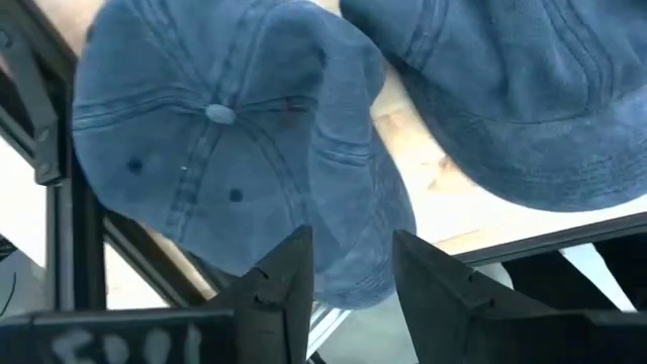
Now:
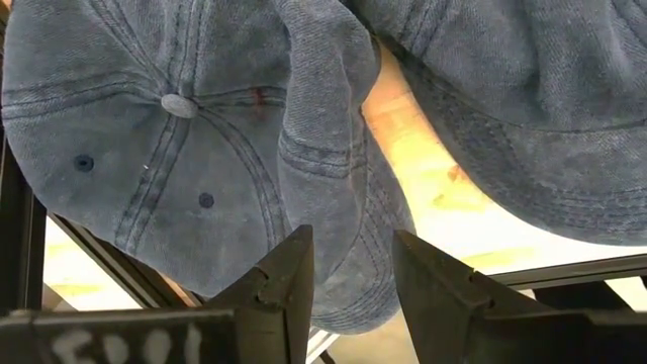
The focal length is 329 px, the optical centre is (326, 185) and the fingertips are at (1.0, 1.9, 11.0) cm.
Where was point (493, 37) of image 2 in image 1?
[474, 54]
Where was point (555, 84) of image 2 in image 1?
[520, 87]
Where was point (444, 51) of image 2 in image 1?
[438, 65]
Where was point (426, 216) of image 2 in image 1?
[422, 198]
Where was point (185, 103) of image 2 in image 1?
[227, 111]
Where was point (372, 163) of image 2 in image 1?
[378, 156]
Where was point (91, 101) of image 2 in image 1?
[145, 112]
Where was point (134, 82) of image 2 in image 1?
[180, 95]
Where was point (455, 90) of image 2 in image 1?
[445, 94]
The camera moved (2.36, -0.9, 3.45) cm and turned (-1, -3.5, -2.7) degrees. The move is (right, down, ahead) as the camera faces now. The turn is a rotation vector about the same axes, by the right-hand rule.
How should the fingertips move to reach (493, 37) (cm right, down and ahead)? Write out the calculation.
Match in image 1: (474, 54)
Lens distortion: small
Corrected for the turn = (474, 54) rotated by (1, 3.5, 2.7) degrees = (507, 51)
Parallax in x = 507 - 493 = 14 px
Pixels from centre = 507 - 326 = 181 px
Depth = (focal length * move right - pixels from centre * move ahead) / parallax = (329 * 2.36 - 181 * 3.45) / 14 = (776.44 - 624.45) / 14 = 151.99 / 14 = 10.9 cm
Right of the camera = (x - centre x) * depth / focal length = (493 - 326) * 10.9 / 329 = 5.5 cm
Down from the camera = (y - centre y) * depth / focal length = (37 - 185) * 10.9 / 329 = -4.9 cm
Offset = (right, down, depth) - fingertips = (5.5, -4.9, 10.9) - (1.0, 1.9, 11.0) = (4.5, -6.8, -0.1) cm
If I closed now, would that point be between the fingertips? no
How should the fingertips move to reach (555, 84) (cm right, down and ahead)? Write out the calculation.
Match in image 1: (520, 87)
Lens distortion: small
Corrected for the turn = (520, 87) rotated by (1, 3.5, 2.7) degrees = (554, 87)
Parallax in y = 87 - 84 = 3 px, too small to triangulate
Depth: about 11.3 cm
Right of the camera = (x - centre x) * depth / focal length = (555 - 326) * 11.3 / 329 = 7.9 cm
Down from the camera = (y - centre y) * depth / focal length = (84 - 185) * 11.3 / 329 = -3.5 cm
Offset = (right, down, depth) - fingertips = (7.9, -3.5, 11.3) - (1.0, 1.9, 11.0) = (6.9, -5.4, 0.3) cm
If I closed now, would that point be between the fingertips? no
